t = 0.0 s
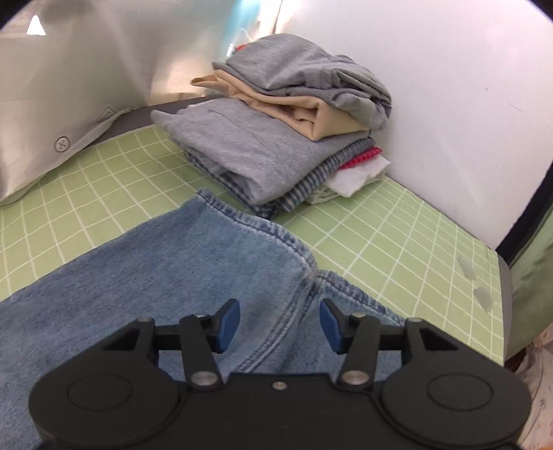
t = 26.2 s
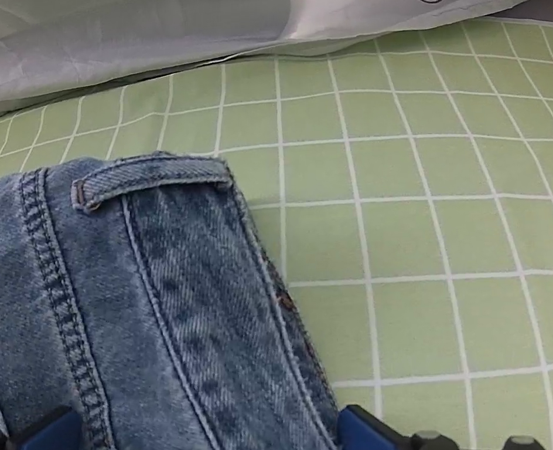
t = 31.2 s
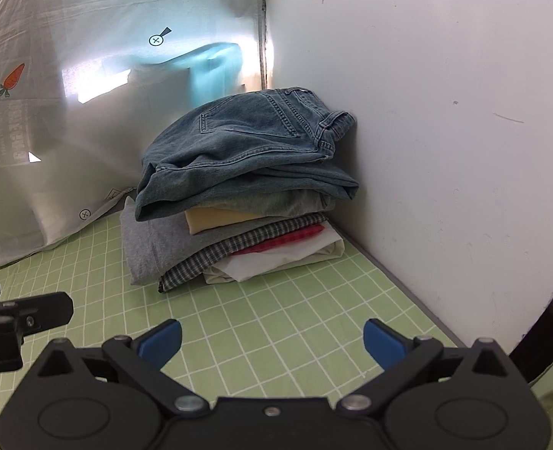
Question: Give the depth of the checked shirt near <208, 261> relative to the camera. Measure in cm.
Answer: 42.2 cm

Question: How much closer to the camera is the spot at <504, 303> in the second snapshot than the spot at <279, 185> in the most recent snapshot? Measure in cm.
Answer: 21.3 cm

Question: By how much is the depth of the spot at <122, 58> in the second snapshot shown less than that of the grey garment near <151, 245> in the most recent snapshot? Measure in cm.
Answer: 10.8 cm

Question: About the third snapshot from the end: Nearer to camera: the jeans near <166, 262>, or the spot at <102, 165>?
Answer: the jeans near <166, 262>

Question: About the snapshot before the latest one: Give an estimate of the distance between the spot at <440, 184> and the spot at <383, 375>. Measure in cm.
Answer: 10.9 cm

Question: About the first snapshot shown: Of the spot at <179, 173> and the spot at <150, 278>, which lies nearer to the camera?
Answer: the spot at <150, 278>

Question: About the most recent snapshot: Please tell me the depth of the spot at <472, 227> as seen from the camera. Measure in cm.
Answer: 29.3 cm

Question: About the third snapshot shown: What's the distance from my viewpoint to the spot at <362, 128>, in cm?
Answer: 43.0 cm

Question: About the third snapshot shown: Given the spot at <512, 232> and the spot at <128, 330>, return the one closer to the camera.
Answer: the spot at <512, 232>

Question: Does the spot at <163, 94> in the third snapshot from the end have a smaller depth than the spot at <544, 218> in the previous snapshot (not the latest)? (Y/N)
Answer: N

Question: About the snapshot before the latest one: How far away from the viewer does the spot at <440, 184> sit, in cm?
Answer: 22.0 cm

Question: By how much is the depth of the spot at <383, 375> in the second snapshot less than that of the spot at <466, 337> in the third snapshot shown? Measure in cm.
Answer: 16.2 cm

